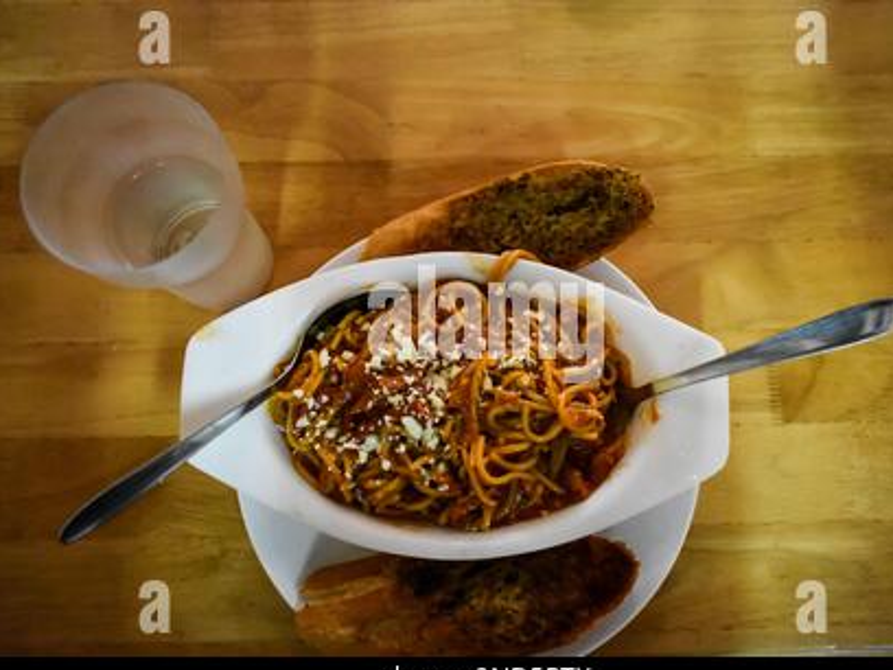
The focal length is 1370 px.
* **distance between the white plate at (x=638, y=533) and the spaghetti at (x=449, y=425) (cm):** 10.6
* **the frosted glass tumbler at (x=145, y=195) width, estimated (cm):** 9.1
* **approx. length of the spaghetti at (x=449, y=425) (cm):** 15.4
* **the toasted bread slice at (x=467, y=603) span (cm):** 15.5
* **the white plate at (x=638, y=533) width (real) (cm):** 20.7
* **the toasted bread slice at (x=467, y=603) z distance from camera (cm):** 62.4
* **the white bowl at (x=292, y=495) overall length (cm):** 23.3
